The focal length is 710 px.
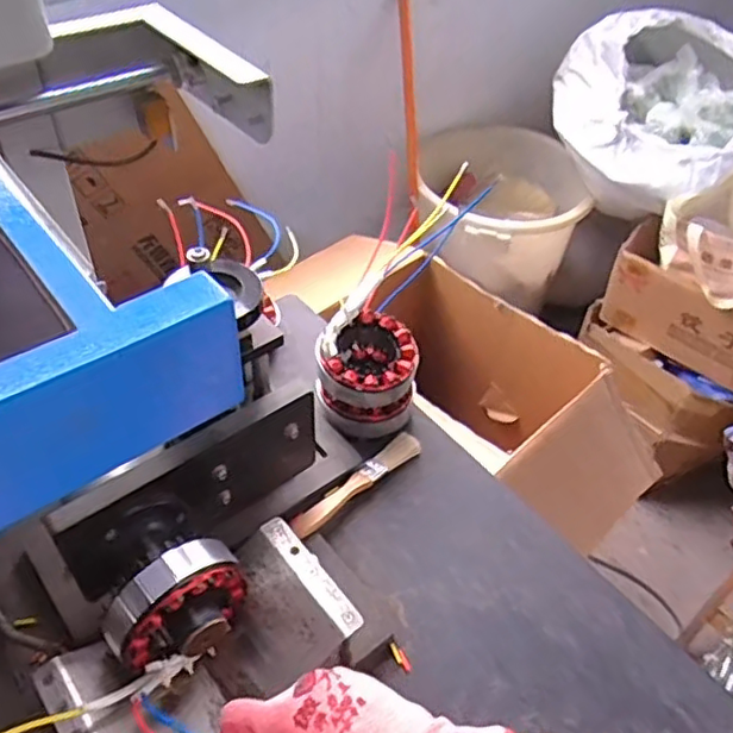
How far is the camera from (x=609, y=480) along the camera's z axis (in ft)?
3.54

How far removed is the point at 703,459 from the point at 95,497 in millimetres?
1261

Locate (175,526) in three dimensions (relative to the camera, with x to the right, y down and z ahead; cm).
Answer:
(-12.9, 10.9, 48.0)

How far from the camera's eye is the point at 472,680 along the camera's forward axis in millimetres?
502

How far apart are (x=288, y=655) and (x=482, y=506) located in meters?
0.22

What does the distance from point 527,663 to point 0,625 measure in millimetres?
374

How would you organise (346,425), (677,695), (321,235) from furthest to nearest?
(321,235), (346,425), (677,695)

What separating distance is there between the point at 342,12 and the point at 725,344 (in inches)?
37.10

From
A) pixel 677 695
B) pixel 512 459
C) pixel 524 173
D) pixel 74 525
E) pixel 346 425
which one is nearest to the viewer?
pixel 74 525

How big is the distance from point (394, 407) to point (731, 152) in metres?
0.99

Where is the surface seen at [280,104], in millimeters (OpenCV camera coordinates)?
(-170, -517, 1396)

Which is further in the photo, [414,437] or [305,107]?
[305,107]

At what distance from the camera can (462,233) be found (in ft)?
4.71

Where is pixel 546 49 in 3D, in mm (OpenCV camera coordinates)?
(424, -747, 1668)

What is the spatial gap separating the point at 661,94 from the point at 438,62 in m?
0.48

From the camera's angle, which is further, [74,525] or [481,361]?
[481,361]

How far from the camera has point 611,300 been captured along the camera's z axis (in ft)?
4.78

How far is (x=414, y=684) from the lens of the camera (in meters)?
0.50

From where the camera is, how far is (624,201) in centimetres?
140.7

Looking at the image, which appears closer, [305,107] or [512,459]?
[512,459]

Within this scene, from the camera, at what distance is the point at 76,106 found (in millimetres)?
505

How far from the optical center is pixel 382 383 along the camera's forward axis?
23.68 inches

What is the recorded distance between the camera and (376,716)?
1.126 ft
